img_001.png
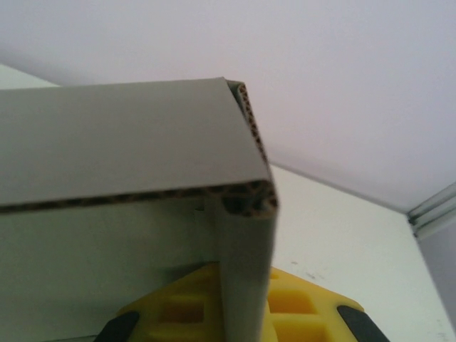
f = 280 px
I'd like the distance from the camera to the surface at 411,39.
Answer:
about 0.31m
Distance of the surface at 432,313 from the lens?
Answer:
about 0.38m
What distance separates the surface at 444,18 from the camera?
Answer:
about 0.29m
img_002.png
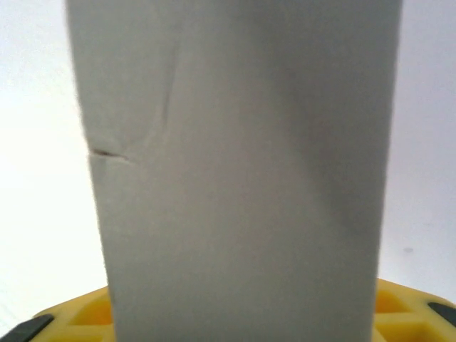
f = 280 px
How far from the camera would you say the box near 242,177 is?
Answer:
about 0.05m
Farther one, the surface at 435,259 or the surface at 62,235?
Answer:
the surface at 435,259
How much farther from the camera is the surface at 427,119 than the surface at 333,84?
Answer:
about 0.11m
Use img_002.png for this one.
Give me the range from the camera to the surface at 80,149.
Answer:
about 0.13m
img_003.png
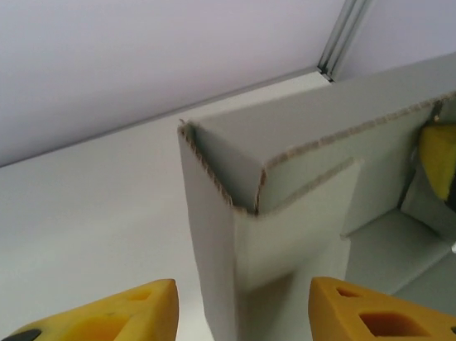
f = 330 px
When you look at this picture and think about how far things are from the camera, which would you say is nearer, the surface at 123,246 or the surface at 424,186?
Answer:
the surface at 424,186
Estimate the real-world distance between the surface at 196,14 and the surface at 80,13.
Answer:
about 0.15m
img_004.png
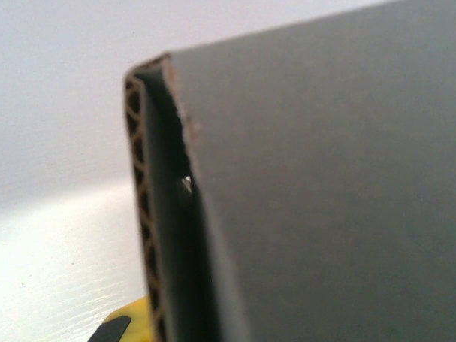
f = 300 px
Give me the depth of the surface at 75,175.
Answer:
about 0.18m
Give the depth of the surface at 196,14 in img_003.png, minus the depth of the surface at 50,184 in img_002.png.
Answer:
0.32m
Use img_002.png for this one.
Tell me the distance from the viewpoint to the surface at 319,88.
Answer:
about 0.05m
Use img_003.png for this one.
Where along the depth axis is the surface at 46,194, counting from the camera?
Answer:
about 0.43m
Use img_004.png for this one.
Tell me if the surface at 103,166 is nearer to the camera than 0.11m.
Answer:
no
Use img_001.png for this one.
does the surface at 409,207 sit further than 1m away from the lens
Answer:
no
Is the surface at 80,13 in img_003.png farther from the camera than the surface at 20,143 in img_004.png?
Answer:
yes
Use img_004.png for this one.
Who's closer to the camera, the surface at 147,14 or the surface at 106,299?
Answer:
the surface at 106,299
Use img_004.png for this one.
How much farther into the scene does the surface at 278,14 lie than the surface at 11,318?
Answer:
about 0.11m
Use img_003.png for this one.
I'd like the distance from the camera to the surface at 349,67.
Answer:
about 0.73m
